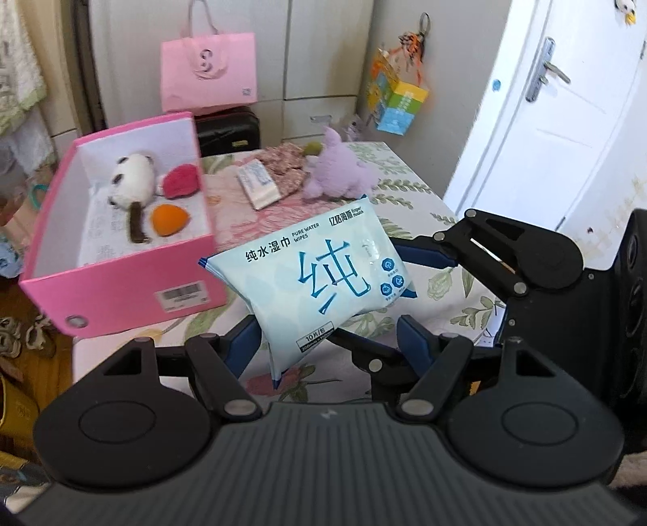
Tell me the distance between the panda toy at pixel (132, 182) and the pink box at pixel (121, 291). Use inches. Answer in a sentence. Measured point to point, the panda toy at pixel (132, 182) and the pink box at pixel (121, 291) are 7.8 inches apart.
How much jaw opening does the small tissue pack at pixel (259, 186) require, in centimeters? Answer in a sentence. The width of the small tissue pack at pixel (259, 186) is 4.4 centimeters.
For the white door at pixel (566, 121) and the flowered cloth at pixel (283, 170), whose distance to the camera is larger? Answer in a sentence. Comparing how far the white door at pixel (566, 121) and the flowered cloth at pixel (283, 170) are from the camera, the farther is the white door.
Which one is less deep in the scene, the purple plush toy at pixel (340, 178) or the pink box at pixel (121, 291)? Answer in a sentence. Between the purple plush toy at pixel (340, 178) and the pink box at pixel (121, 291), the one that comes first in depth is the pink box.
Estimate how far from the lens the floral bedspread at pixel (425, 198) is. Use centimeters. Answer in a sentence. The floral bedspread at pixel (425, 198) is at a depth of 50.6 centimeters.
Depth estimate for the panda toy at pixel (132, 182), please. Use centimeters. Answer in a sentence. The camera sees the panda toy at pixel (132, 182) at a depth of 35.1 centimeters.
